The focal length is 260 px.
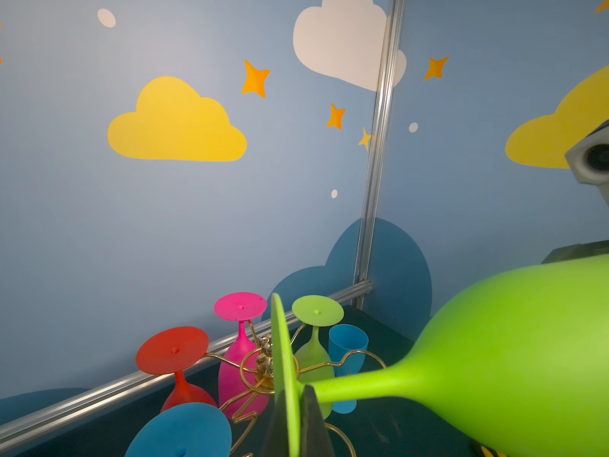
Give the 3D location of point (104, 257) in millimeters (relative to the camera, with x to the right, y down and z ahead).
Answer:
(-360, 49, 442)

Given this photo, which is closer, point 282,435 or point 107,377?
point 282,435

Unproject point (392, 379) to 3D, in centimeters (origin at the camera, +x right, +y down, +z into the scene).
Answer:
(3.4, 5.4, 9.6)

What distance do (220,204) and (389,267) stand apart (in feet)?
1.96

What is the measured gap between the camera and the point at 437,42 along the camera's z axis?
710mm

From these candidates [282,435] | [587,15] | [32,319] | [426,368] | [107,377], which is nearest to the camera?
[282,435]

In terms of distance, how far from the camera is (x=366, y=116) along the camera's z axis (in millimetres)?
805

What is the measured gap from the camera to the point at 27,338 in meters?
0.39

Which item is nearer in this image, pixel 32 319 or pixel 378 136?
pixel 32 319

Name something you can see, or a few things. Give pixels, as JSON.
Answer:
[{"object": "gold wire rack", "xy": [265, 364]}]

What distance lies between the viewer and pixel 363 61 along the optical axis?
0.75 m

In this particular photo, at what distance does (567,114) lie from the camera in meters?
0.55

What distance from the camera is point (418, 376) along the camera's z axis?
0.310 ft

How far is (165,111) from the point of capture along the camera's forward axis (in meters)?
0.46

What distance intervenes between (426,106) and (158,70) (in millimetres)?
649

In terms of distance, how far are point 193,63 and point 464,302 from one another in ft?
1.79

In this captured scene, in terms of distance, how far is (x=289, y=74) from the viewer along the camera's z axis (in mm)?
605

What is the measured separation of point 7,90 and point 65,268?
0.24 meters
